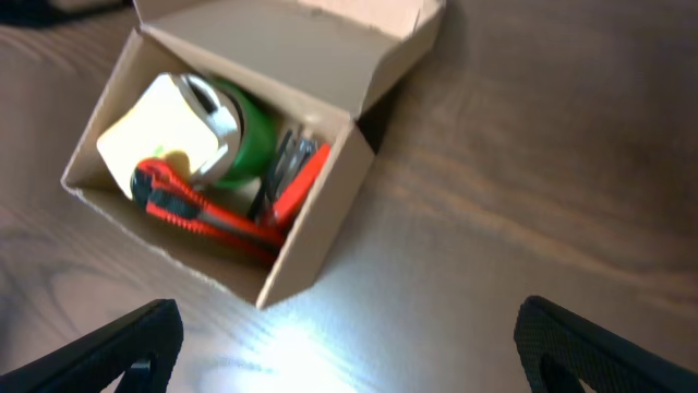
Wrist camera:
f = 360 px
Write the position of the green-edged tape roll relative to the camera as x, y, z, in cm, using the axes x forward, y right, z down.

(30.1, -7.5, -4.1)

